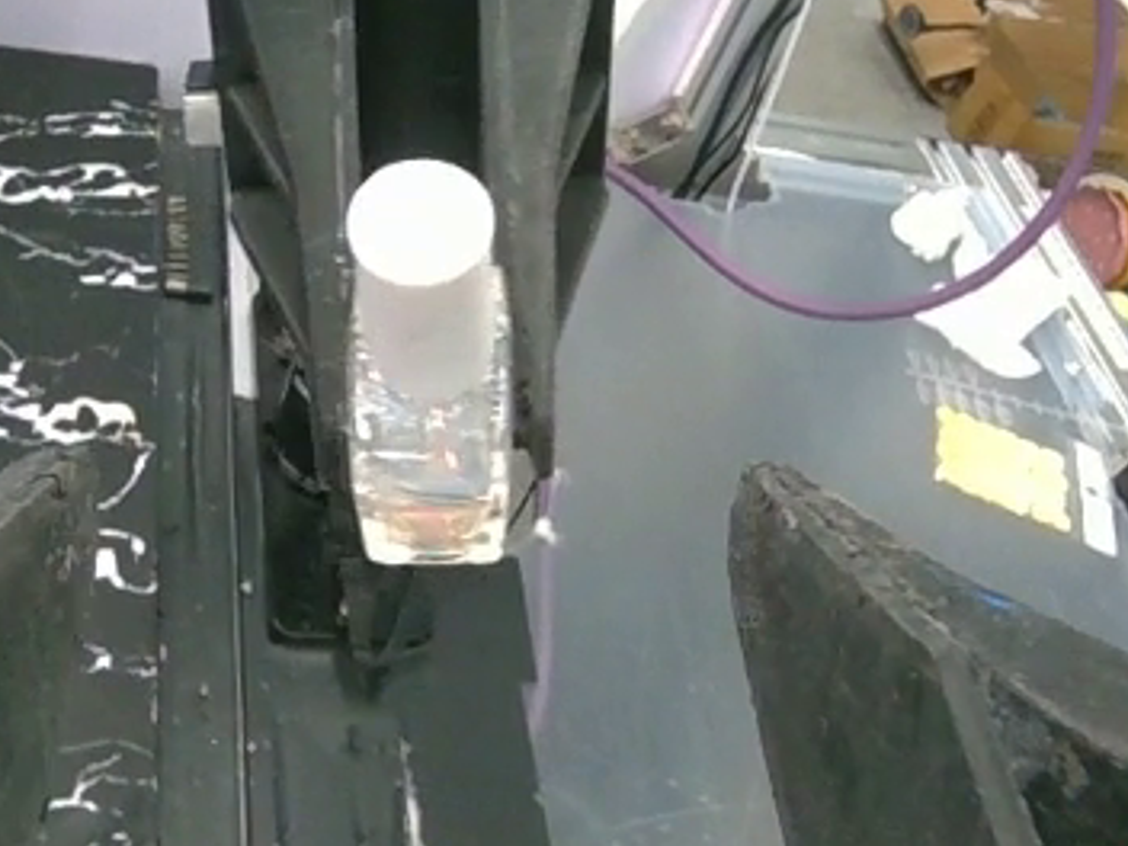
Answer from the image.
- Confirm or deny: the white cap at (418, 206) is wider than 1 in.
- no
- what depth is the white cap at (418, 206) at
- approx. 5.9 in
